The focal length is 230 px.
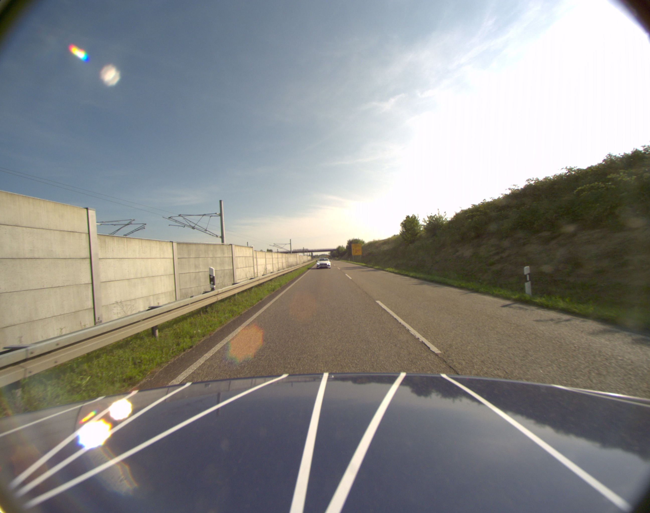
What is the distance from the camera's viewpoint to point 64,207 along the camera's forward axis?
339 inches

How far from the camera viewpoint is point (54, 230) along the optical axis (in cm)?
802

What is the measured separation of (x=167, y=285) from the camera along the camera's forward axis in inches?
534

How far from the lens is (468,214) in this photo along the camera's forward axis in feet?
70.7

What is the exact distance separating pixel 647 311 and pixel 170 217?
1055 inches

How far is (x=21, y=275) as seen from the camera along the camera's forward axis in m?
7.10

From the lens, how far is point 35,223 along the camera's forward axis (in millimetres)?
7506

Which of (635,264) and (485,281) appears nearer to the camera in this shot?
(635,264)

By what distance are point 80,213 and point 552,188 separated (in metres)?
24.8

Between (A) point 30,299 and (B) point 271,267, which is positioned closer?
(A) point 30,299

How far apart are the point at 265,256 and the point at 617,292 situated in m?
34.7

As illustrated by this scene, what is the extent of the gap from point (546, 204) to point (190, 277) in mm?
22183

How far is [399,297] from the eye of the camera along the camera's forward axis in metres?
9.03

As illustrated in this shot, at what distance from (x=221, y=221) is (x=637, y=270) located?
24.6m

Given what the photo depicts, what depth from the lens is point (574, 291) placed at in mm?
7798

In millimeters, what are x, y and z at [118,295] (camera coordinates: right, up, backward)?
(-9409, -1641, -10323)

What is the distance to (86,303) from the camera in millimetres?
8935

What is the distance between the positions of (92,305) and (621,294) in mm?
18139

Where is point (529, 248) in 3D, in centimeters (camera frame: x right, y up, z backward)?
(1059, 57, -1188)

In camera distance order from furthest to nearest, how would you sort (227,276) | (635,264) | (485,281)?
(227,276) → (485,281) → (635,264)

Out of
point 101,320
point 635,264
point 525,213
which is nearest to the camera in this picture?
point 635,264

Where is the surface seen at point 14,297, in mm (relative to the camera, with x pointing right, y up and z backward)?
(-9412, -1161, -6897)

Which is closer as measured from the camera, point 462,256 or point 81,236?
point 81,236
